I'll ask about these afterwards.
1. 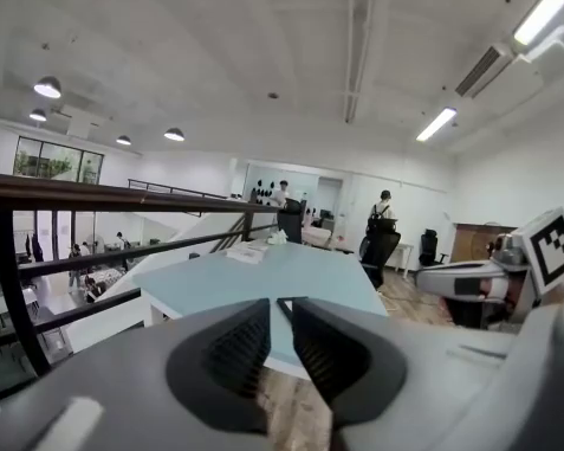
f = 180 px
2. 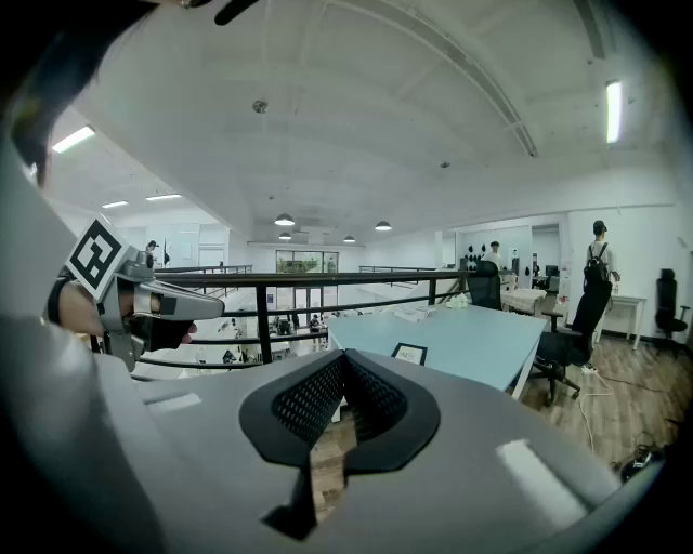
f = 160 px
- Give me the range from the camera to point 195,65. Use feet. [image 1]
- roughly 8.3 ft
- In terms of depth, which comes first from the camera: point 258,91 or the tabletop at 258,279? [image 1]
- the tabletop at 258,279
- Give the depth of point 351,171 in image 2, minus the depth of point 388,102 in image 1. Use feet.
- 3.6 ft
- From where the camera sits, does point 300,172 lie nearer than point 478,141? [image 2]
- no
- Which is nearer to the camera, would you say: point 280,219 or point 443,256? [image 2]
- point 280,219
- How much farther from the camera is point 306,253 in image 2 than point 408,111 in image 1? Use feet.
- 13.7 ft
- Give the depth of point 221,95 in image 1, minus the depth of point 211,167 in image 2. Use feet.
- 3.5 ft
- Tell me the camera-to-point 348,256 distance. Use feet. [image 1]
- roughly 4.4 ft
